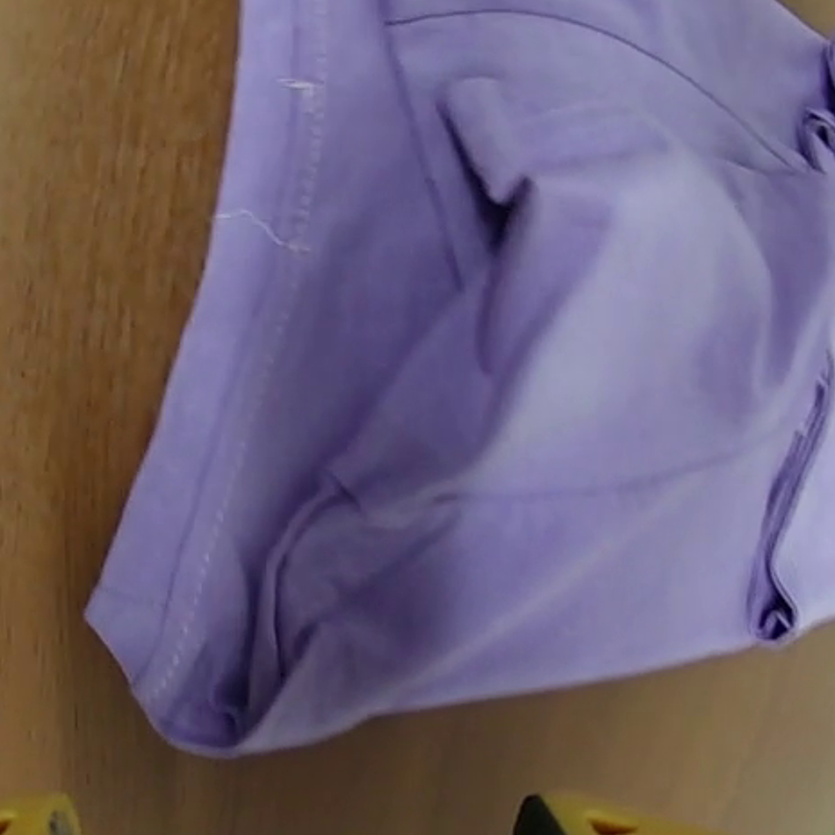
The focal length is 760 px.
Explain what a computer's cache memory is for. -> Cache memory keeps frequently used data close to the processor so it can be accessed faster.
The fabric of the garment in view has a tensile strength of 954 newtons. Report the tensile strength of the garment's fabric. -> The fabric's tensile strength is 954 newtons.
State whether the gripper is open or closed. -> Open
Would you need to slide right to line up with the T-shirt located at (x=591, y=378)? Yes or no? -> yes
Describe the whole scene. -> A rumpled light purple garment with visible seams and a few loose pale threads lies on a brown wood-grain surface. Parts of two yellow gripper fingers show along the bottom edge of the view.
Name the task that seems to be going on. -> Probably handling or folding clothing
